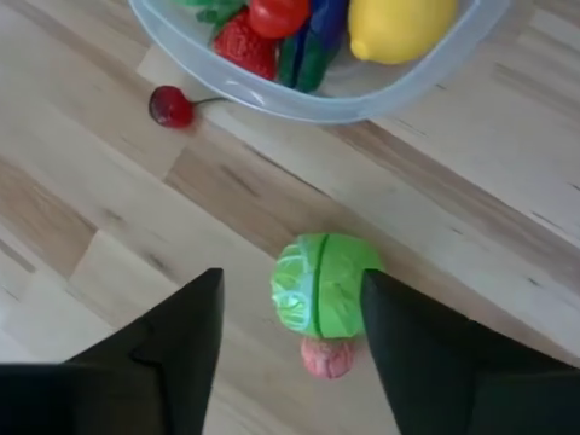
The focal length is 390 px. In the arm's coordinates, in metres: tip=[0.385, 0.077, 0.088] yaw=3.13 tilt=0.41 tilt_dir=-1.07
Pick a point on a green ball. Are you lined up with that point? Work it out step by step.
Green ball: at (323, 264)
Where the gripper would land: (318, 267)
Gap right in the image: about 0.002 m
Gap up in the image: about 0.002 m
Image right, in the arm's axes = (cos(yaw), sin(yaw)) = (cos(3.13), sin(3.13)) = (-1.000, 0.012)
Image up, in the arm's axes = (-sin(yaw), cos(yaw)) = (-0.012, -1.000)
Move = gap right * image right + gap up * image up = 0.002 * (-1.000, 0.012) + 0.002 * (-0.012, -1.000) = (-0.002, -0.002) m
Goal = tip + move = (0.385, 0.077) + (-0.002, -0.002) = (0.383, 0.075) m
Distance to move = sqrt((-0.002)^2 + (-0.002)^2) = 0.003 m
Lined up (within 0.02 m)? 0.003 < 0.02, so yes
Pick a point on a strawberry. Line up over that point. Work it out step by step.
Strawberry: at (242, 46)
Where the gripper would land: (318, 267)
Gap right in the image: about -0.033 m
Gap up in the image: about 0.099 m
Image right, in the arm's axes = (cos(yaw), sin(yaw)) = (cos(3.13), sin(3.13)) = (-1.000, 0.012)
Image up, in the arm's axes = (-sin(yaw), cos(yaw)) = (-0.012, -1.000)
Move = gap right * image right + gap up * image up = -0.033 * (-1.000, 0.012) + 0.099 * (-0.012, -1.000) = (0.032, -0.099) m
Goal = tip + move = (0.385, 0.077) + (0.032, -0.099) = (0.417, -0.022) m
Distance to move = sqrt(0.032^2 + (-0.099)^2) = 0.104 m
Lined up to begin with (within 0.02 m)? 0.104 >= 0.02, so no
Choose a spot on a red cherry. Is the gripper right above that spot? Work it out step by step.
Red cherry: at (172, 112)
Where the gripper would land: (318, 267)
Gap right in the image: about -0.077 m
Gap up in the image: about 0.077 m
Image right, in the arm's axes = (cos(yaw), sin(yaw)) = (cos(3.13), sin(3.13)) = (-1.000, 0.012)
Image up, in the arm's axes = (-sin(yaw), cos(yaw)) = (-0.012, -1.000)
Move = gap right * image right + gap up * image up = -0.077 * (-1.000, 0.012) + 0.077 * (-0.012, -1.000) = (0.076, -0.078) m
Goal = tip + move = (0.385, 0.077) + (0.076, -0.078) = (0.461, -0.001) m
Distance to move = sqrt(0.076^2 + (-0.078)^2) = 0.109 m
Lined up (within 0.02 m)? 0.109 >= 0.02, so no
